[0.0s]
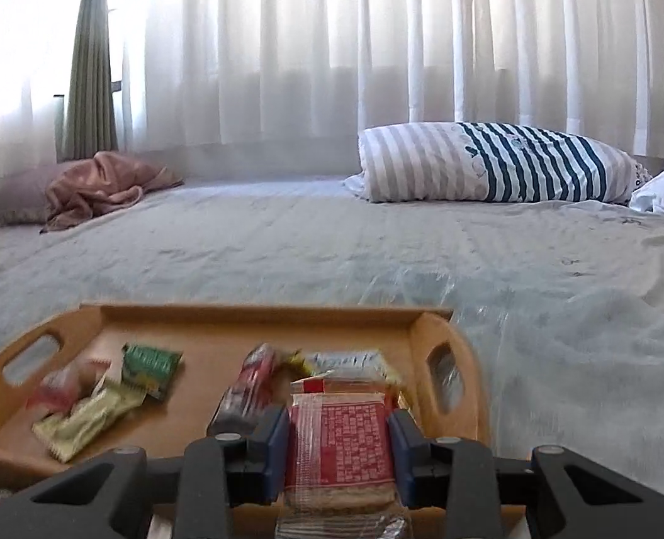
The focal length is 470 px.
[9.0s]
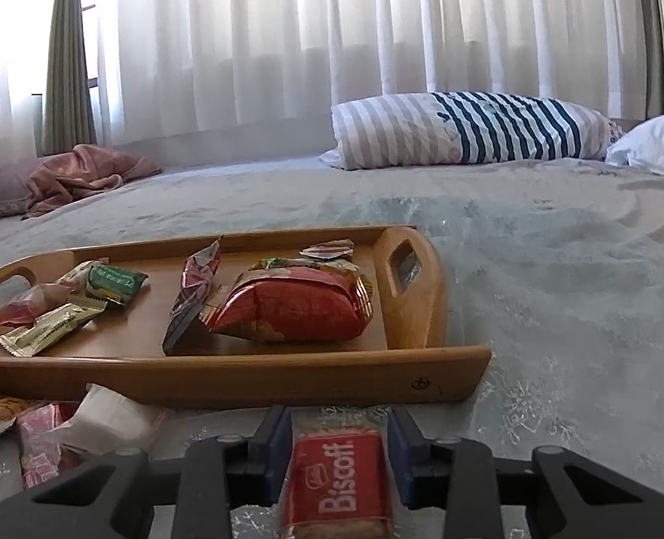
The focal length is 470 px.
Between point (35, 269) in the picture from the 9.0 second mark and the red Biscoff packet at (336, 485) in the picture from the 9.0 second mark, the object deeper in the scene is point (35, 269) in the picture from the 9.0 second mark.
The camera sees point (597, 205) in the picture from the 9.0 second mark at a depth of 64 cm.
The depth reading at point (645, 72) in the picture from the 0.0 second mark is 140 cm.
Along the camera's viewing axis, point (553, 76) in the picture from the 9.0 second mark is 152 cm out.
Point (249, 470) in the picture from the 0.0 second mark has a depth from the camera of 9 cm.
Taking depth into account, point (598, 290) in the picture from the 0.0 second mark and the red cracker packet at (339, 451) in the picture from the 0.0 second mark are 44 cm apart.
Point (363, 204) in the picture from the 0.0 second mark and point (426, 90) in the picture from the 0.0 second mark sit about 71 cm from each other.
